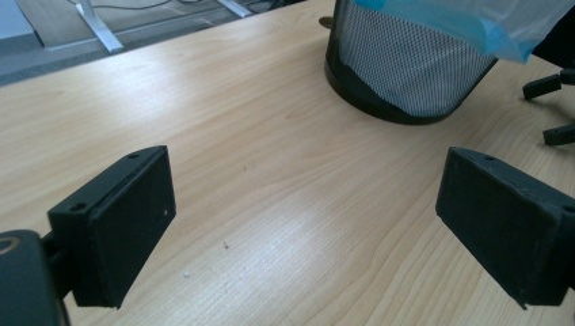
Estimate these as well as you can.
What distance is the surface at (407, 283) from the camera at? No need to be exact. 23 cm.
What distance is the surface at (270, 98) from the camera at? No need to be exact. 35 cm.
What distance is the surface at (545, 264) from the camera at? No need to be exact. 6 cm.
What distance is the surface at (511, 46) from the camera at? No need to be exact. 25 cm.
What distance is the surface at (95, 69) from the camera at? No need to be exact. 35 cm.
